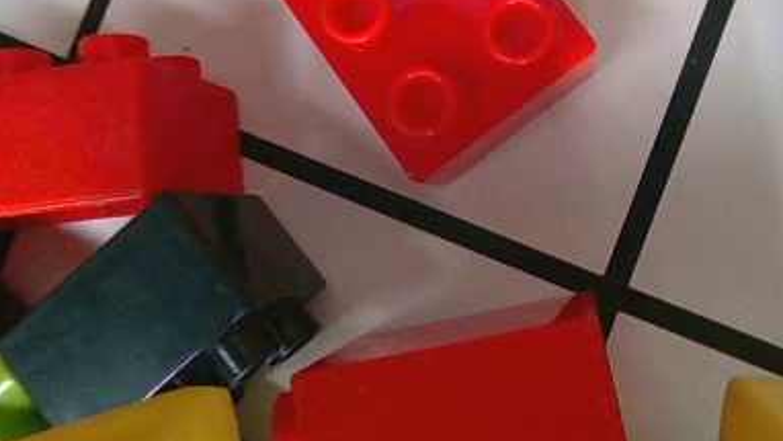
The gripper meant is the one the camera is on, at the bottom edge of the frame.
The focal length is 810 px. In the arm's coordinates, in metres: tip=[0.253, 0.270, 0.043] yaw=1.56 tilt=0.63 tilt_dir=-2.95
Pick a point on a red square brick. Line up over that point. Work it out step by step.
Red square brick: at (458, 437)
Going straight down, the gripper lands at: (476, 423)
Offset right in the picture ≈ -0.002 m
Offset up in the picture ≈ -0.002 m
Picture right, in the arm's axes = (cos(yaw), sin(yaw)) = (cos(1.56), sin(1.56)) = (0.011, 1.000)
Picture up, in the arm's axes = (-sin(yaw), cos(yaw)) = (-1.000, 0.011)
Move = offset right × picture right + offset up × picture up = -0.002 × (0.011, 1.000) + (-0.002) × (-1.000, 0.011) = (0.002, -0.002) m
New position = tip + move = (0.253, 0.270) + (0.002, -0.002) = (0.255, 0.268) m
Distance to move = √(0.002² + (-0.002)²) = 0.003 m
Already lined up (within 0.02 m)? 0.003 < 0.02, so yes
